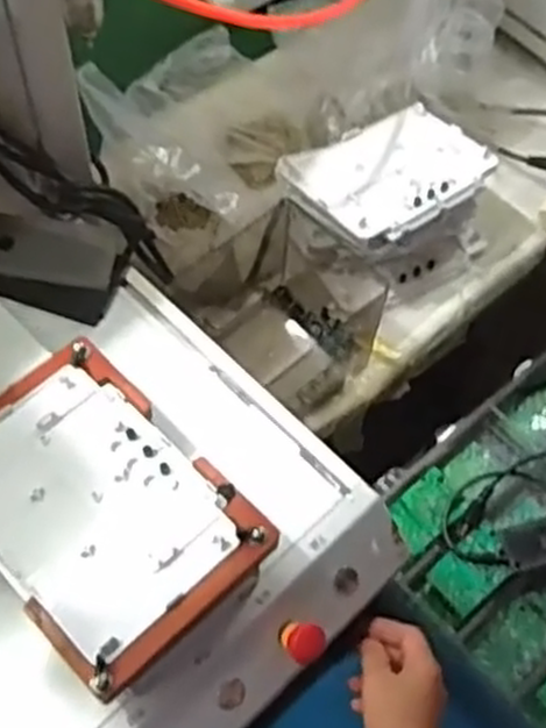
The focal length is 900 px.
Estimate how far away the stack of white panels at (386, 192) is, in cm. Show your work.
Endpoints: (300, 246), (497, 165)
Real size ≈ 22.7 cm
Apparent size = sqrt((497 - 300)^2 + (246 - 165)^2) = 213 px
Distance = focal length * real size / apparent size = 900 * 22.7 / 213 = 95.9 cm
